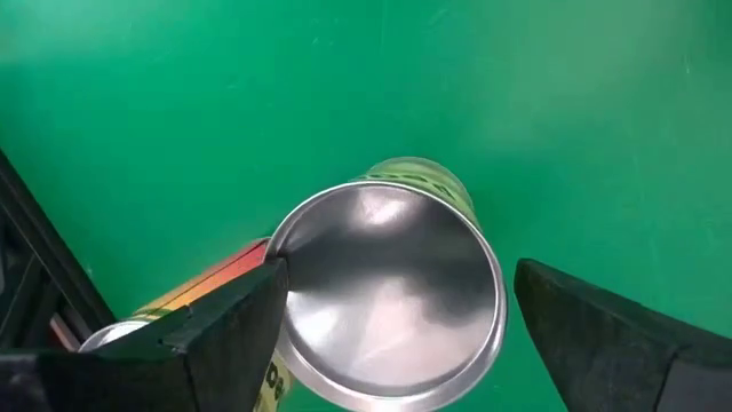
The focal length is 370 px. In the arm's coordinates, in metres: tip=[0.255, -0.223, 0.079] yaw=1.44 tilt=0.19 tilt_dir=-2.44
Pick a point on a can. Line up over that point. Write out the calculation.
Can: pixel (247, 258)
Spot straight below the gripper: (403, 274)
Gap right in the image ≈ -0.075 m
Gap up in the image ≈ -0.017 m, ignoring height (the point only appears above the landing spot because of the viewpoint)
Image right, in the arm's axes = (cos(yaw), sin(yaw)) = (cos(1.44), sin(1.44)) = (0.130, 0.991)
Image up, in the arm's axes = (-sin(yaw), cos(yaw)) = (-0.991, 0.130)
Move = gap right · image right + gap up · image up = -0.075 · (0.130, 0.991) + (-0.017) · (-0.991, 0.130) = (0.007, -0.077) m
Goal = tip + move = (0.255, -0.223) + (0.007, -0.077) = (0.262, -0.300) m
Length of the move = √(0.007² + (-0.077)²) = 0.077 m
Lined up before moving (within 0.02 m)? 0.077 ≥ 0.02, so no
